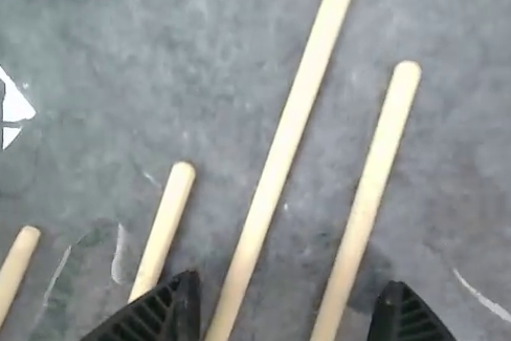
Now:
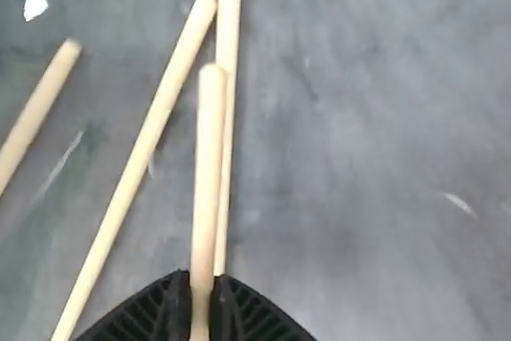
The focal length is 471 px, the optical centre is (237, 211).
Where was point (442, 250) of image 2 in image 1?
out of view
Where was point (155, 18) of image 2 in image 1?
[114, 188]
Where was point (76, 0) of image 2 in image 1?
[26, 182]
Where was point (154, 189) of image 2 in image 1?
out of view
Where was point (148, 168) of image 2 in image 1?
out of view
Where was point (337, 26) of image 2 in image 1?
[312, 168]
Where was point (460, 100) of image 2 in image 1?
[463, 222]
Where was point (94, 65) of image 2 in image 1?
[53, 244]
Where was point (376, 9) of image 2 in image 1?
[351, 145]
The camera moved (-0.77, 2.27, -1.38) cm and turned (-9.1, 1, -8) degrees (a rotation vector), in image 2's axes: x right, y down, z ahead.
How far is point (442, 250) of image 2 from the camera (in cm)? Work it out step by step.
Same point in image 1: out of view, so can't triangulate
Depth by eye ≈ 15.4 cm
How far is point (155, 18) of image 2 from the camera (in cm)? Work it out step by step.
Same point in image 1: (114, 188)
Lens distortion: small
With the camera's turn undone = (114, 188) rotated by (9.1, -1, 8) degrees = (112, 94)
Disparity in y = 94 - 18 = 76 px
Pixels from centre = 94 - 211 = -117 px
Depth = (focal length · move down - pixels from centre · move ahead) / disparity = (471 · 2.27 - (-117) · (-1.38)) / 76 = (1069.17 - 161.46) / 76 = 907.71 / 76 = 11.9 cm
